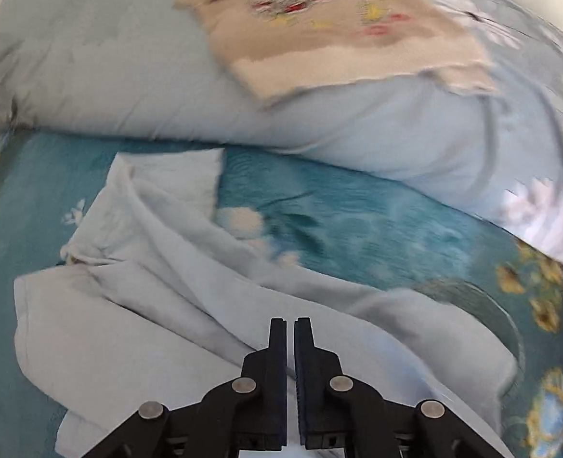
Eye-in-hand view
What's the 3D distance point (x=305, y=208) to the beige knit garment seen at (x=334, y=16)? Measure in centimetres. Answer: 25.0 centimetres
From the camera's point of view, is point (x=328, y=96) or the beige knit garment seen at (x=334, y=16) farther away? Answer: the beige knit garment seen at (x=334, y=16)
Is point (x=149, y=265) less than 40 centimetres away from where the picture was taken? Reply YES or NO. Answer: YES
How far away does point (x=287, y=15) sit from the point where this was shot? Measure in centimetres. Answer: 28.1 centimetres
